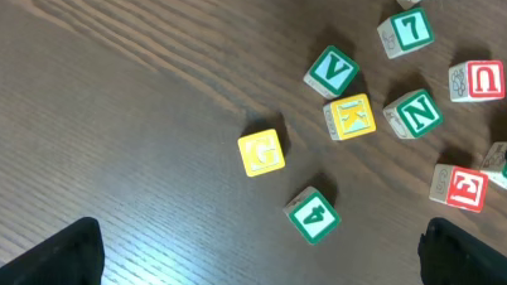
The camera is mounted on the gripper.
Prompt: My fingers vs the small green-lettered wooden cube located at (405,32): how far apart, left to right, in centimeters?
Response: right 11.7

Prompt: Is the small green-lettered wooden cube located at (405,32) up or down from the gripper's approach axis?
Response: down

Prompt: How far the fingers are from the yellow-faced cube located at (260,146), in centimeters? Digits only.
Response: 21.7

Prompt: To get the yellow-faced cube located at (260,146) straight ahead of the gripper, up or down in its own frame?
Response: down

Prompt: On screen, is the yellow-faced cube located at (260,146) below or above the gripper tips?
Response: above

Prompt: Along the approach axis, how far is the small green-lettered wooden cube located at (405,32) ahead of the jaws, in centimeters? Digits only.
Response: 24.6

